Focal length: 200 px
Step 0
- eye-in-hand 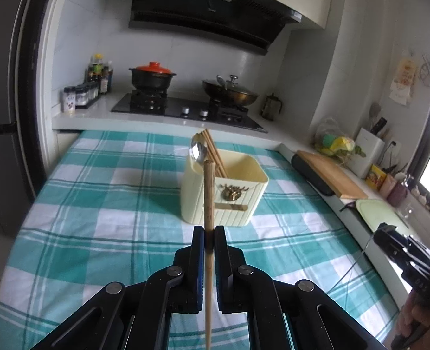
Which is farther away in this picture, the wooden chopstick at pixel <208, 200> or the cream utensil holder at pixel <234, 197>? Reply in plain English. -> I think the cream utensil holder.
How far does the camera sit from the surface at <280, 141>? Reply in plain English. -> About 90.6 cm.
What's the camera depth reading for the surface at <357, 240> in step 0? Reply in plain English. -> It's about 46.4 cm away.
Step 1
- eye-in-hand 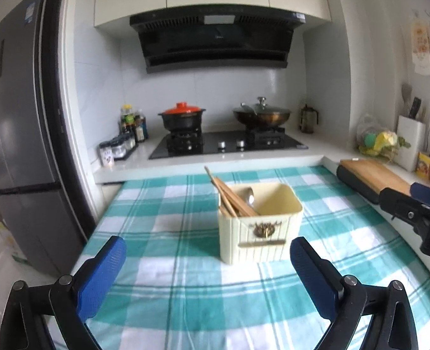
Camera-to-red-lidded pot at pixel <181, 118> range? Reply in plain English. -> Looks like 92.0 cm.
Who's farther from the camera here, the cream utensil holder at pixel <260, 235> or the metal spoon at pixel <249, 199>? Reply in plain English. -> The more distant is the metal spoon.
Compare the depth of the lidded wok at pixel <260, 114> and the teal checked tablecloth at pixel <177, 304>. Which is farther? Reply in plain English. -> The lidded wok sits farther back.
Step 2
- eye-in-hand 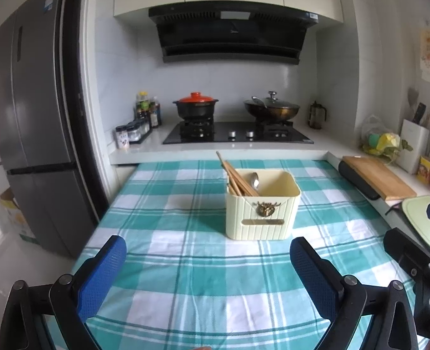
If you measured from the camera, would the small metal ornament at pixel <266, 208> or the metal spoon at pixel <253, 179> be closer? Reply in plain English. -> The small metal ornament sits closer.
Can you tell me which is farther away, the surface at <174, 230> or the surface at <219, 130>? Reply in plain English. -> It's the surface at <219, 130>.
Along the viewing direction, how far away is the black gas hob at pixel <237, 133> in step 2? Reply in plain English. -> It's 101.8 cm away.
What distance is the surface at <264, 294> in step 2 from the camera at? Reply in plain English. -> Estimated at 30.9 cm.
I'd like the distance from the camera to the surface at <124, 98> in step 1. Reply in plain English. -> The depth is 114.7 cm.
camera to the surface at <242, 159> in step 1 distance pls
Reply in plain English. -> Maybe 78.0 cm.
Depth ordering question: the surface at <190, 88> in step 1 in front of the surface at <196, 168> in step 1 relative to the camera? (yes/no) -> no
